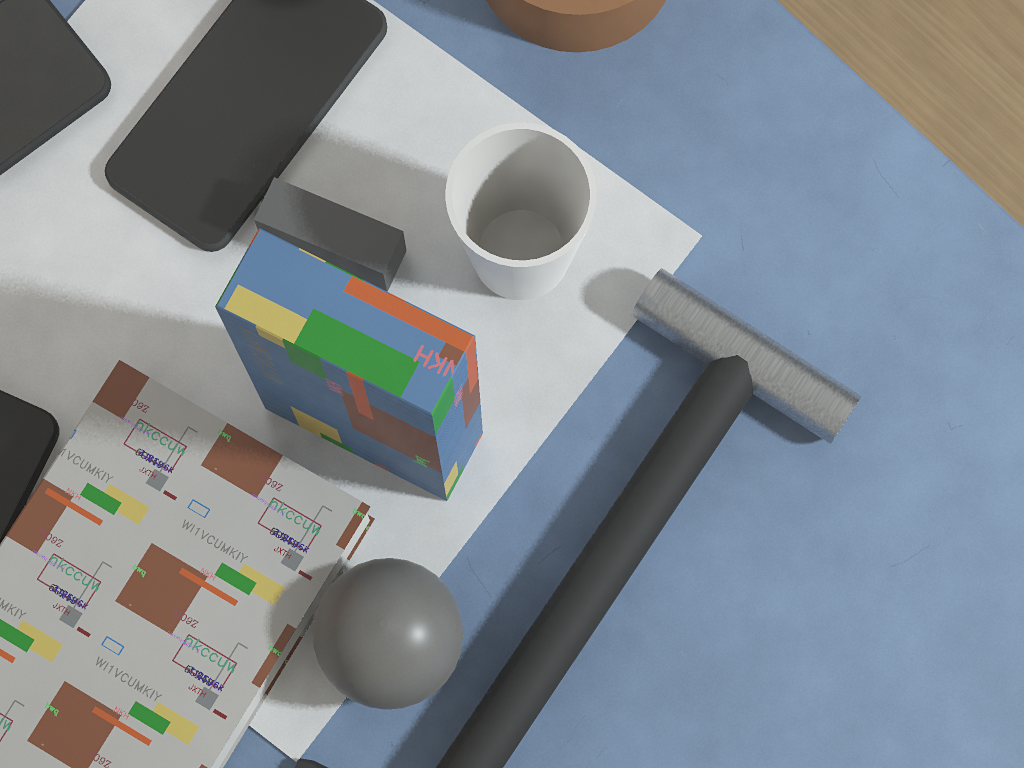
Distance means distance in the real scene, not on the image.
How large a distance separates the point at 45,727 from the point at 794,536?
1.147 feet

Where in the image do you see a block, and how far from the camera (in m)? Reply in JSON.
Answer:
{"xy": [333, 233], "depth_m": 1.075}

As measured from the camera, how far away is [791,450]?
1085mm

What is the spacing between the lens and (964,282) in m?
1.10

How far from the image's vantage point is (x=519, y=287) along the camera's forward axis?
41.88 inches

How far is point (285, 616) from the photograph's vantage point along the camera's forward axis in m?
1.03

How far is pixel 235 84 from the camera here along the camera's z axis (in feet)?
3.66

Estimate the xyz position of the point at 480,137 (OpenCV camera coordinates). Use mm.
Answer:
(-14, -108, 1023)

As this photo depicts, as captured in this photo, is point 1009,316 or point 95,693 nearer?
point 95,693

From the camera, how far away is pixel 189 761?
1019 mm

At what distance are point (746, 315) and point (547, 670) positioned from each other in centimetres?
19.7

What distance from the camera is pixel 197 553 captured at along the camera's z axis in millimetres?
1040

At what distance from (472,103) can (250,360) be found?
20.8 cm

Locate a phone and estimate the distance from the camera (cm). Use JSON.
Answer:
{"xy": [241, 111], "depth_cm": 111.4}

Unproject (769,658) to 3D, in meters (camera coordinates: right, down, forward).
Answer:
(0.118, 0.125, 1.063)

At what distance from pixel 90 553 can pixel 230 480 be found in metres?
0.07

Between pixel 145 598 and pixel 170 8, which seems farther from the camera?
pixel 170 8

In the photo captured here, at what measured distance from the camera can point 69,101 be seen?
1115 mm
